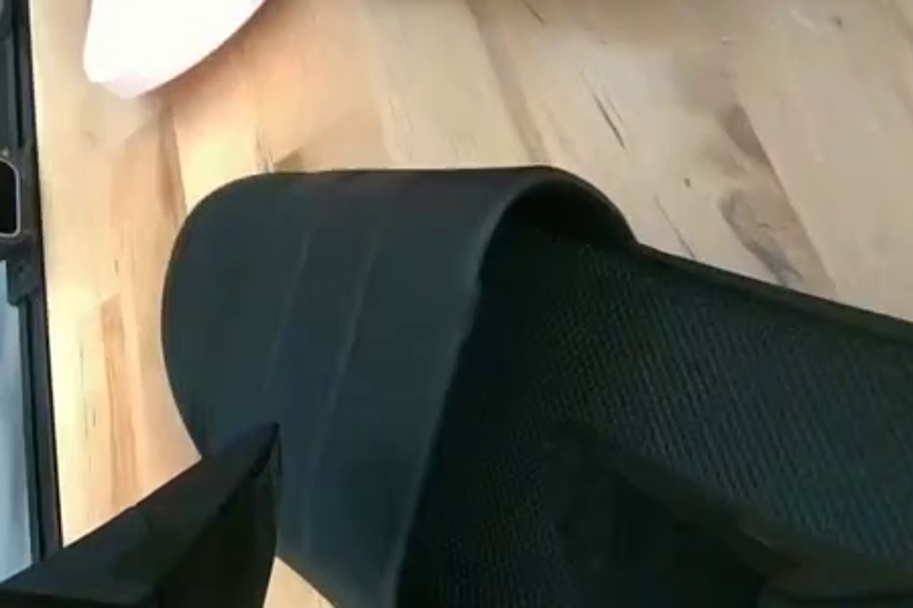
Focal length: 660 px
(1) Suppose this picture is shown in an ordinary, unmirrored preview. Does the black slide at (639, 497) appear on the right or left side of the slanted pink slide at (169, 11)?
1) left
2) right
Solution: 2) right
(2) Which way do you tap the black slide at (639, 497), left or right in this view, to open the gap between it and the slanted pink slide at (169, 11)?
1) left
2) right
Solution: 2) right
(3) If you read the image row by row starting at the bottom edge, which of the slanted pink slide at (169, 11) or the black slide at (639, 497) comes up first?
1) the black slide
2) the slanted pink slide
Solution: 1) the black slide
